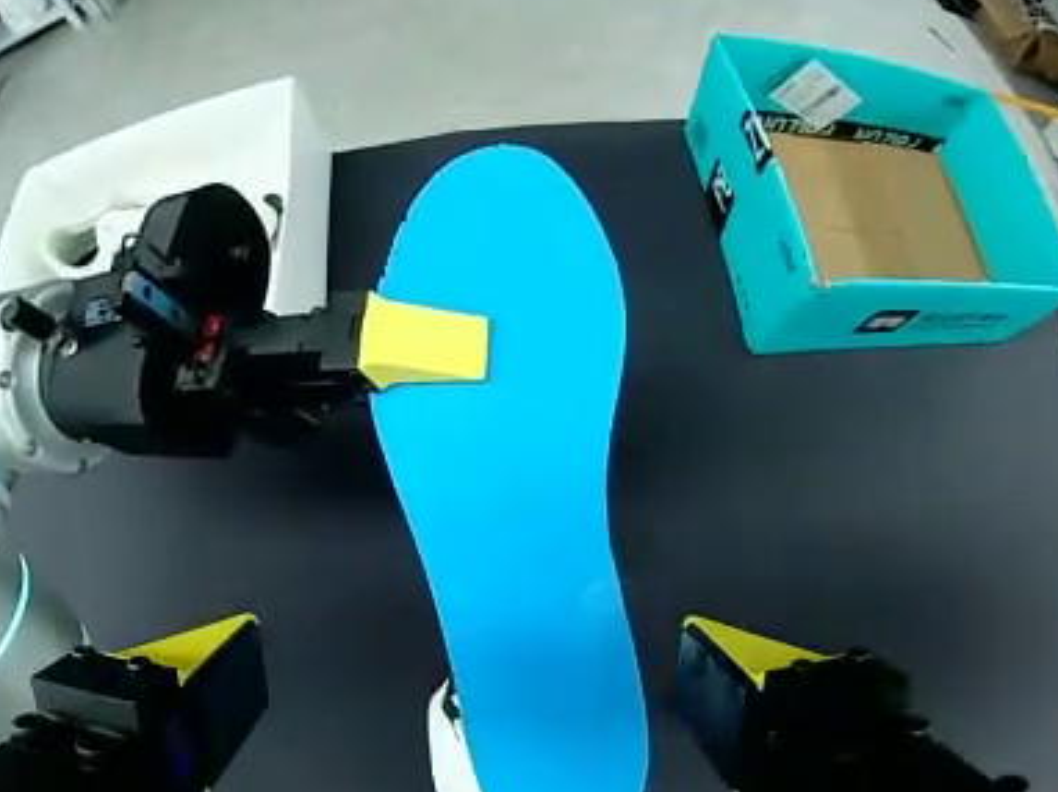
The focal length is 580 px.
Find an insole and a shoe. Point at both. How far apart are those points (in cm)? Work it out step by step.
Insole: at (516, 510), depth ≈ 17.8 cm
Shoe: at (452, 771), depth ≈ 40.4 cm
Offset in the image plane ≈ 25.7 cm
Depth offset = 40.4 - 17.8 = 22.6 cm
Straight-line distance = sqrt(offset in the image plane^2 + depth offset^2) = sqrt(25.7^2 + 22.6^2) = 34.2 cm
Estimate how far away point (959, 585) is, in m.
0.439
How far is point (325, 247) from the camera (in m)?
0.579
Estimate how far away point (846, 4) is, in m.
1.637
